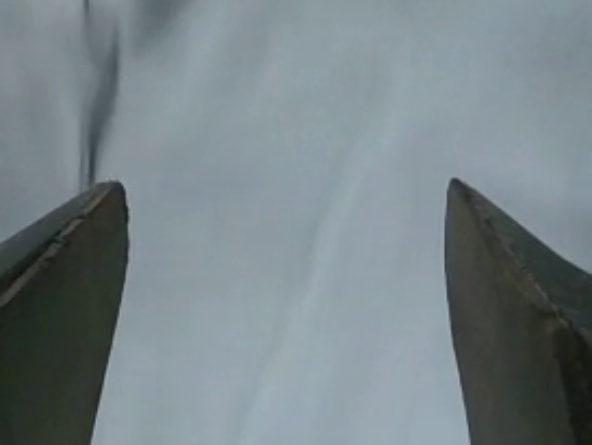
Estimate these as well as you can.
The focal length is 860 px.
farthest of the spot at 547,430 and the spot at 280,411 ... The spot at 280,411
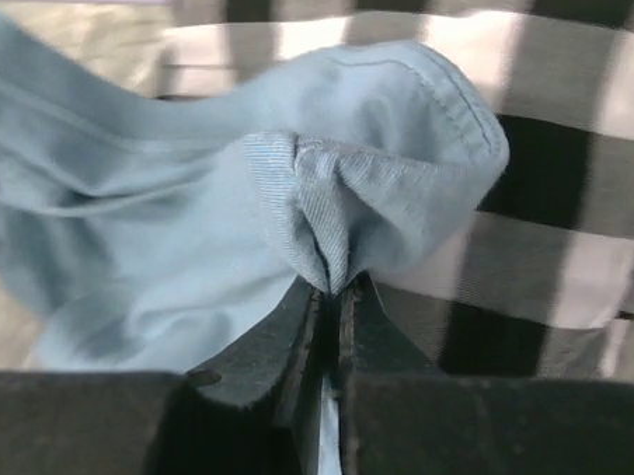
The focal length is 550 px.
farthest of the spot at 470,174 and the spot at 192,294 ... The spot at 192,294
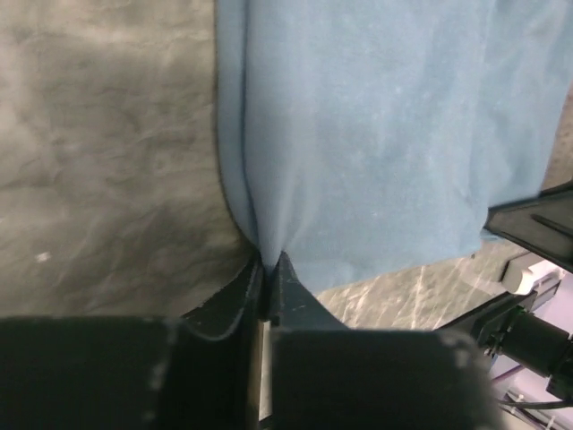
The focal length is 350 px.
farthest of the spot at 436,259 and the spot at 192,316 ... The spot at 436,259
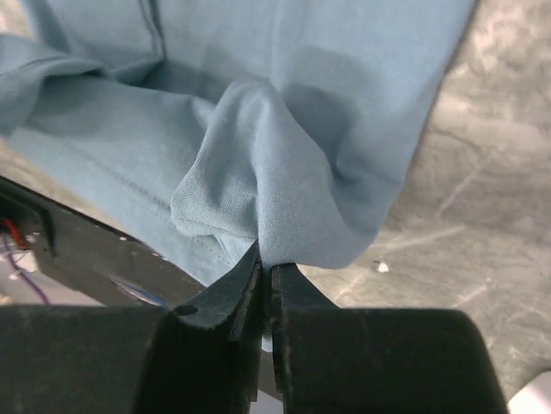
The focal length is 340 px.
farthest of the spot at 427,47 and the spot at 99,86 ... The spot at 99,86
